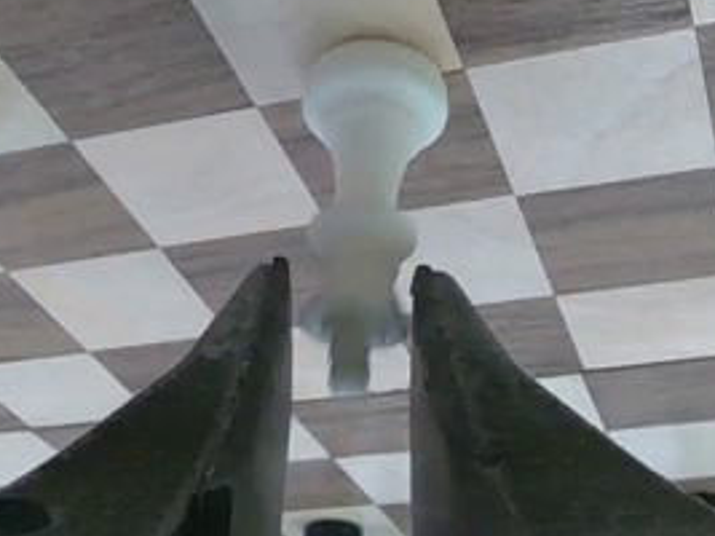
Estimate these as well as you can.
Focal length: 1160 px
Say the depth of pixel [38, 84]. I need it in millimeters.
~164mm
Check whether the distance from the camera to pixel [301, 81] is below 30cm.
yep
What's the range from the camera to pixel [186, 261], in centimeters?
~20.1cm
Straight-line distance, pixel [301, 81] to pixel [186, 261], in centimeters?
~5.2cm
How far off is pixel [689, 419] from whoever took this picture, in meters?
~0.241m
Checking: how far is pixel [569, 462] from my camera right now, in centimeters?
~8.4cm
